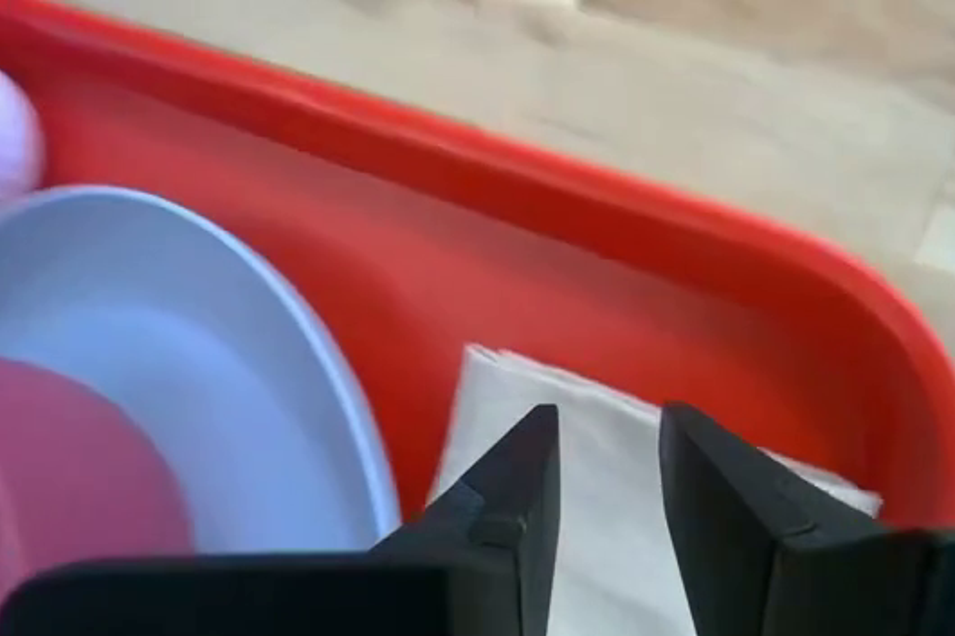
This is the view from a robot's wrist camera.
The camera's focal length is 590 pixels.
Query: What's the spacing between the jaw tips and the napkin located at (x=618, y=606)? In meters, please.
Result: 0.091 m.
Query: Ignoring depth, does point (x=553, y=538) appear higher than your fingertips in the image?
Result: No.
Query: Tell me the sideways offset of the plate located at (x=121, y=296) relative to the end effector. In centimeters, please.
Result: Left: 18.5 cm.
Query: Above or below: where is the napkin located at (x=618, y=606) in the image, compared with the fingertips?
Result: Below.
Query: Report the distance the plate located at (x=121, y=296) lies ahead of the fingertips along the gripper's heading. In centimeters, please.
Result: 12.6 cm.
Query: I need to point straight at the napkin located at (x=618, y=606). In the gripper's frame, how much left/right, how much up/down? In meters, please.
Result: Right: 0.009 m; down: 0.083 m.
